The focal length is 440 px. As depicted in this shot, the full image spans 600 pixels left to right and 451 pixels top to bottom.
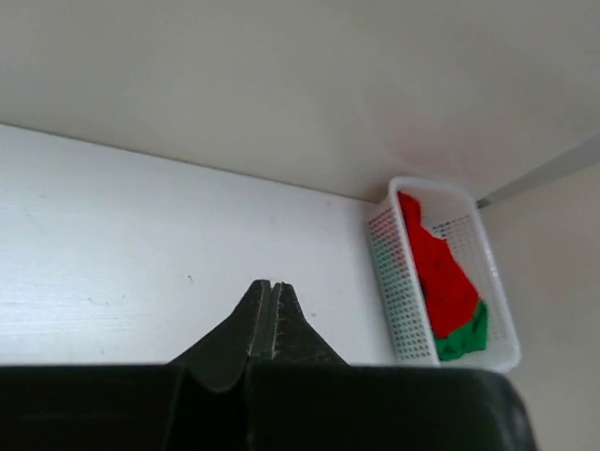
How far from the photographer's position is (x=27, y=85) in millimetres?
458

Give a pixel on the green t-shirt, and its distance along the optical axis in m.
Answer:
[460, 334], 0.791 m

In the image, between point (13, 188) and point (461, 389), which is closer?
point (461, 389)

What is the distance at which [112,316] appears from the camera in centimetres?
49.0

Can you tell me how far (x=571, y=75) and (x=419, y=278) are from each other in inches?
14.46

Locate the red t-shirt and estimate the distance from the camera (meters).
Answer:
(437,274), 0.780 meters

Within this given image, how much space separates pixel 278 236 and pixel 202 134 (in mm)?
197

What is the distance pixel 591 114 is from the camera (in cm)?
71.2

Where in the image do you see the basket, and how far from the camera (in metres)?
(387, 262), 0.755 metres

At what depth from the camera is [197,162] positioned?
63.4 cm

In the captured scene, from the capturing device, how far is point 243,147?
623 millimetres

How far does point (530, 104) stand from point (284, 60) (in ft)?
1.28

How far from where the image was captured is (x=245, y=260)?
0.63 metres

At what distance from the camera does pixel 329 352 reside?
90 millimetres

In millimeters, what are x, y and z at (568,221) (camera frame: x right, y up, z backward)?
(502, 7, -826)

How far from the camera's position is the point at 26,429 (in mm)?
32

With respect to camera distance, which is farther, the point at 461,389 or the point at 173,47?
the point at 173,47

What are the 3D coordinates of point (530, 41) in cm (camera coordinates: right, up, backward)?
(27.6, 21.9, -53.6)

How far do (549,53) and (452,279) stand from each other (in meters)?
0.40

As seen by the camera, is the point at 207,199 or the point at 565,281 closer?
the point at 207,199
